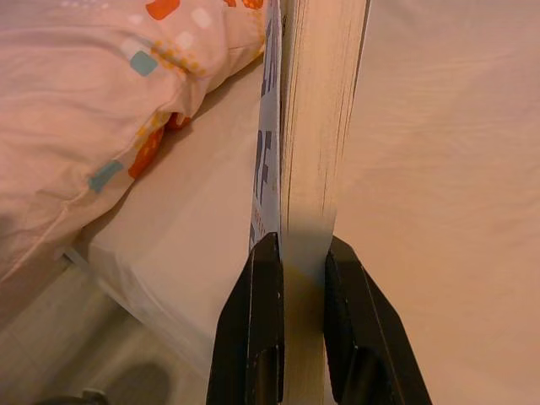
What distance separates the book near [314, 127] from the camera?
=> 3.4 inches
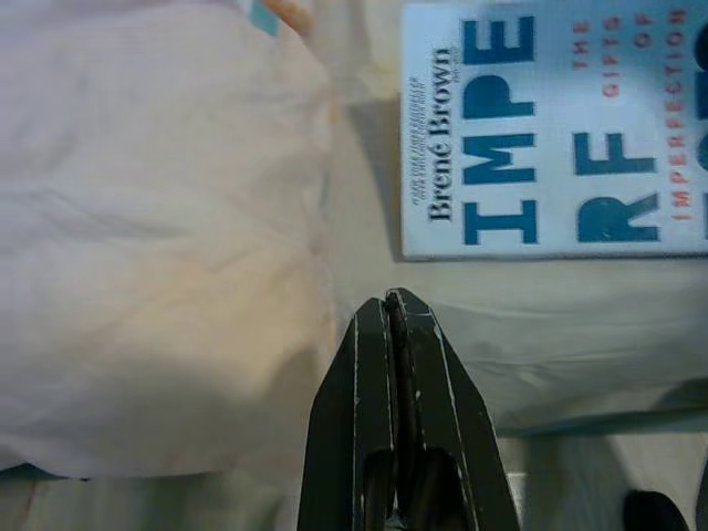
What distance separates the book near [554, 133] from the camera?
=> 9.6 inches
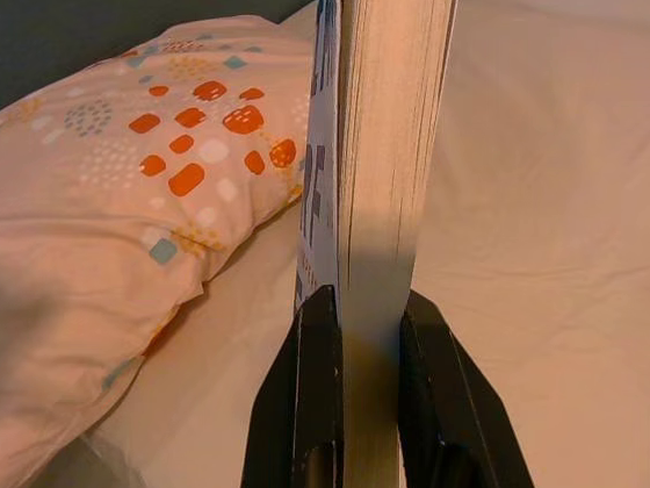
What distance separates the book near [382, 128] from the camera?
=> 3.3 inches
